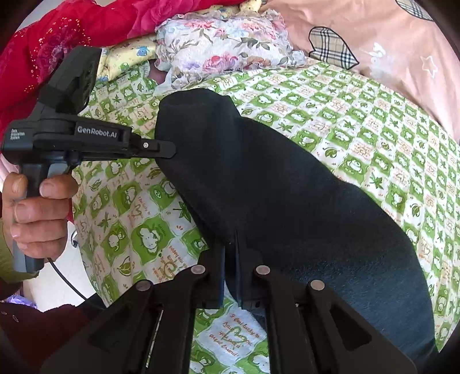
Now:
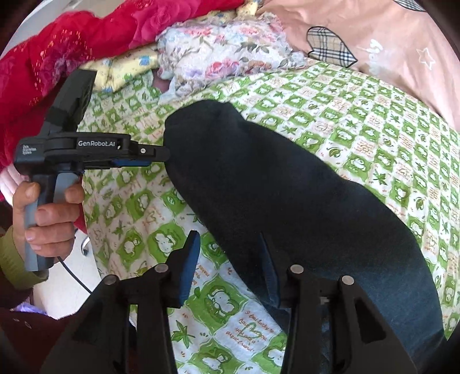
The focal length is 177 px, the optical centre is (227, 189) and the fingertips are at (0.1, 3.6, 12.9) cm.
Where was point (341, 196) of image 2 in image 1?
[337, 198]
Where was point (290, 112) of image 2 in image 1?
[287, 109]
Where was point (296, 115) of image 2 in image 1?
[293, 113]
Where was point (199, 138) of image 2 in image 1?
[194, 130]
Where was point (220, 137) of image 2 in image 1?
[212, 131]
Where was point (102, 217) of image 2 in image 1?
[89, 209]
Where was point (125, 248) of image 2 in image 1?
[110, 242]
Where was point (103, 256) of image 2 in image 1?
[87, 249]
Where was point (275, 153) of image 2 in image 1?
[270, 150]
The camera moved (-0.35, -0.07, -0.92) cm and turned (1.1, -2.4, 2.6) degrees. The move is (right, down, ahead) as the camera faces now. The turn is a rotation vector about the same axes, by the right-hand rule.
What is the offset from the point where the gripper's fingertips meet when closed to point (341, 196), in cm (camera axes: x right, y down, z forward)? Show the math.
Match in image 1: (337, 198)
Lens distortion: too large to triangulate
Depth ≈ 14.7 cm
Right of the camera ≈ 11.1 cm
Down from the camera ≈ 0.6 cm
From the fingertips = (right, down, depth) - fingertips = (11.1, 0.6, 14.7) - (0.1, 3.6, 12.9) = (11.0, -3.0, 1.8) cm
Between the fingers? no
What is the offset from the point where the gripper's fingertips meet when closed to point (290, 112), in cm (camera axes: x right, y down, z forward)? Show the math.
Match in image 1: (287, 109)
Lens distortion: too large to triangulate
Depth ≈ 29.0 cm
Right of the camera ≈ 11.6 cm
Down from the camera ≈ -14.4 cm
From the fingertips = (right, down, depth) - fingertips = (11.6, -14.4, 29.0) - (0.1, 3.6, 12.9) = (11.5, -18.0, 16.1) cm
Between the fingers? no
